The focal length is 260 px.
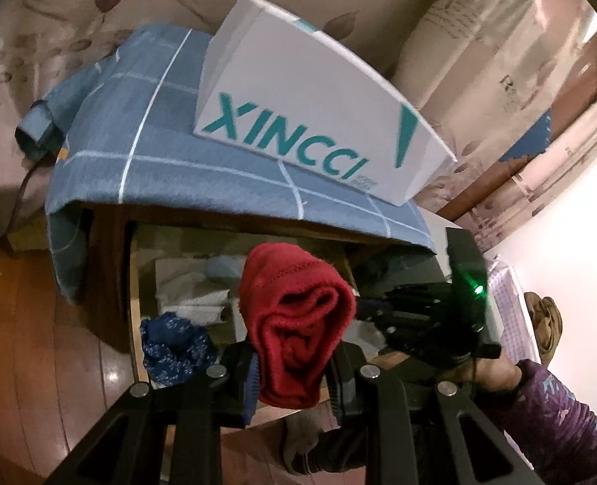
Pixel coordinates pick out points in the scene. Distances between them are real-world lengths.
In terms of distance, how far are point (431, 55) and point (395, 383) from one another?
0.491m

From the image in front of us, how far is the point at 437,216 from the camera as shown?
61.7cm

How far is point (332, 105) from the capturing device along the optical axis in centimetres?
18.5

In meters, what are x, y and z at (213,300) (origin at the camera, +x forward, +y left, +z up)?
(0.275, 0.096, -0.065)

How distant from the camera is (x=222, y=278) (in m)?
0.340

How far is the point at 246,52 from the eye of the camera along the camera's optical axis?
0.439ft

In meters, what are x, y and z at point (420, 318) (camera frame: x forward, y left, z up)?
(0.248, -0.133, -0.081)

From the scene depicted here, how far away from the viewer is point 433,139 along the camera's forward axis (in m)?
0.233

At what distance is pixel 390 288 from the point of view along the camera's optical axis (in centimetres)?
46.4

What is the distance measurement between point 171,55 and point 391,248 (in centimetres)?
46.7

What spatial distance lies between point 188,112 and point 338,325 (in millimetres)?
210

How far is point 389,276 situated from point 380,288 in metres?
0.033

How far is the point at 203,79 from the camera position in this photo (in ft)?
0.694

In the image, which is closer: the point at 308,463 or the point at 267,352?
the point at 267,352

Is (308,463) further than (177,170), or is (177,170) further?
(308,463)

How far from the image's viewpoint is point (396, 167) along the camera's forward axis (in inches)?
10.52

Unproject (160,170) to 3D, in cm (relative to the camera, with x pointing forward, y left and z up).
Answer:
(14.0, 8.6, 4.6)

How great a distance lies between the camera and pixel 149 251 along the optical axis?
32.7cm

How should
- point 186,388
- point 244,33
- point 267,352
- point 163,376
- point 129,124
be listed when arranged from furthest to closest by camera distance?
point 163,376, point 129,124, point 244,33, point 267,352, point 186,388

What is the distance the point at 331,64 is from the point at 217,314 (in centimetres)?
27.4

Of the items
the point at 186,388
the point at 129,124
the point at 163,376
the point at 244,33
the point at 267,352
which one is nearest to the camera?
the point at 186,388

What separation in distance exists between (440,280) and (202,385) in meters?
0.453

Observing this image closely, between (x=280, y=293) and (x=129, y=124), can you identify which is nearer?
(x=280, y=293)
